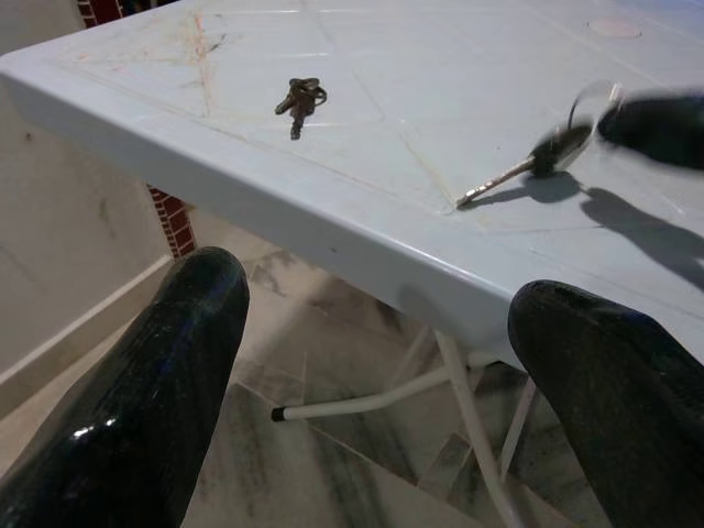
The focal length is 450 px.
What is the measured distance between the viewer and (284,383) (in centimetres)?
93.6

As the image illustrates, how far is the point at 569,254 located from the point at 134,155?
26.2 centimetres

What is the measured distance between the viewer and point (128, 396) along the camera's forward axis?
57 mm

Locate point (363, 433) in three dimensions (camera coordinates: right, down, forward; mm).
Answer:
(16, 338, 874)

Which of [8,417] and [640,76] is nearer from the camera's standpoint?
[640,76]

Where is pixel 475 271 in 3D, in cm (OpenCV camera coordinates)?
(5.3, 0.4, 19.6)

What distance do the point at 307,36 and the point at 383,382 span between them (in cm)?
72.0

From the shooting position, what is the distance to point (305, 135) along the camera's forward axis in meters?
0.271

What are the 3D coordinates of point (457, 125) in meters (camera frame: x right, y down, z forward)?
(0.065, -0.086, 0.284)

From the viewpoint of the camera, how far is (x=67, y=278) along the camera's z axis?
2.879ft

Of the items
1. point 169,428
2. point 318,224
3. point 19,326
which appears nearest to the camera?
point 169,428

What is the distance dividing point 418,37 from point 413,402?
0.717 metres

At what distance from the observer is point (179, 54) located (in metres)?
0.354

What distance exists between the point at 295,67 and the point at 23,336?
0.832 metres

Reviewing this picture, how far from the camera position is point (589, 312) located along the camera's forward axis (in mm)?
78

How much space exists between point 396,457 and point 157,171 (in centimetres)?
74.2

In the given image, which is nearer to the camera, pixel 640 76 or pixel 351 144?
pixel 351 144

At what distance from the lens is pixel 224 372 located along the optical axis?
8.7 cm

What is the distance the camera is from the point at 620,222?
8.75 inches

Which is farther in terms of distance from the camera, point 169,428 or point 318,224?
point 318,224

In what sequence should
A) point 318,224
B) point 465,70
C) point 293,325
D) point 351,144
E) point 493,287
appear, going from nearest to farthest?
point 493,287
point 318,224
point 351,144
point 465,70
point 293,325

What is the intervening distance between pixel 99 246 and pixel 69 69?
0.666 meters

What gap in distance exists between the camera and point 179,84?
12.49 inches
